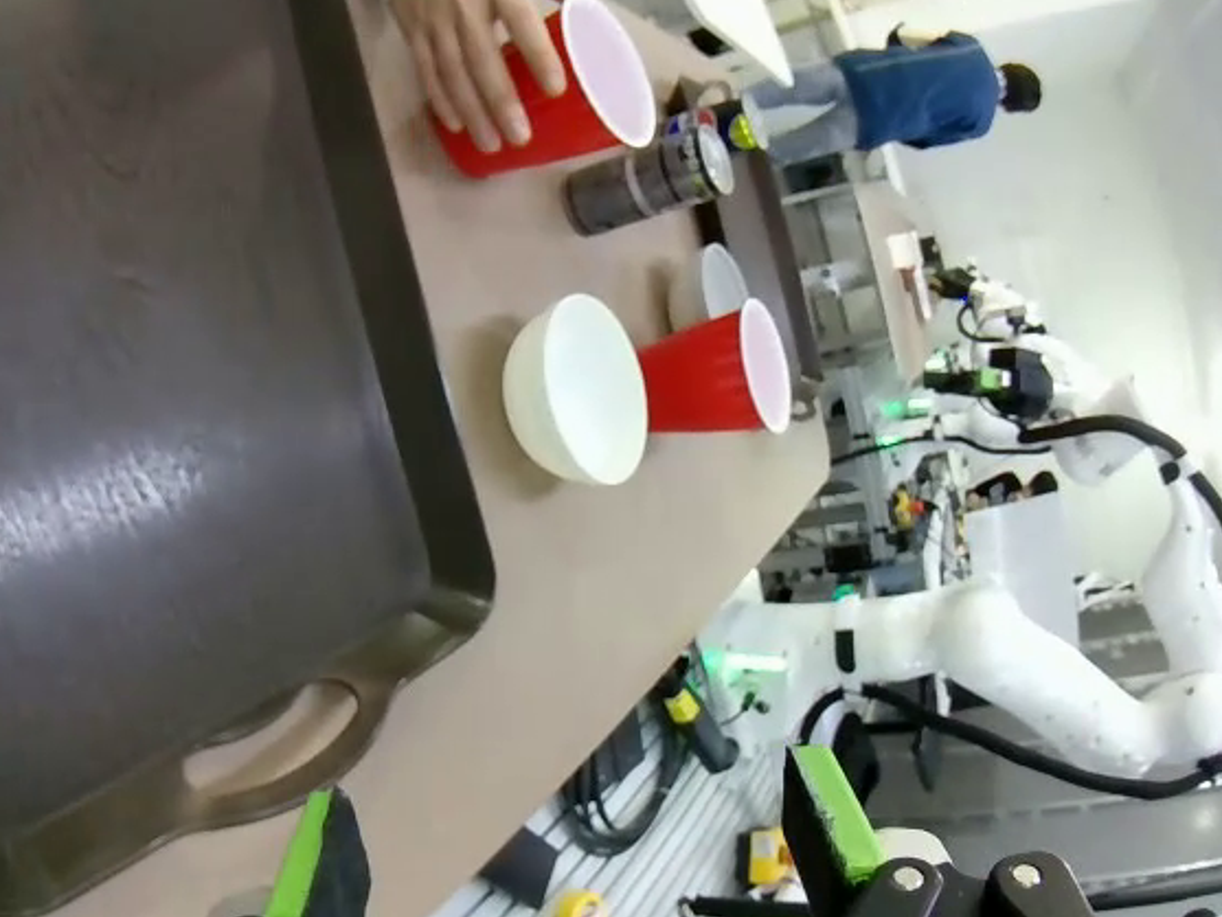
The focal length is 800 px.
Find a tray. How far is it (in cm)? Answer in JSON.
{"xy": [154, 472], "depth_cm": 28.0}
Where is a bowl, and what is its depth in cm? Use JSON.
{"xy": [573, 385], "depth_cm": 45.0}
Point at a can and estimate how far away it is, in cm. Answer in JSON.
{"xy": [676, 172], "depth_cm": 49.9}
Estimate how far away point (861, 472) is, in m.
2.180
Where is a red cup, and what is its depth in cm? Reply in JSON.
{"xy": [720, 374], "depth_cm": 50.8}
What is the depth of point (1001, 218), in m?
3.414
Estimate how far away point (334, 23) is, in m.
0.345
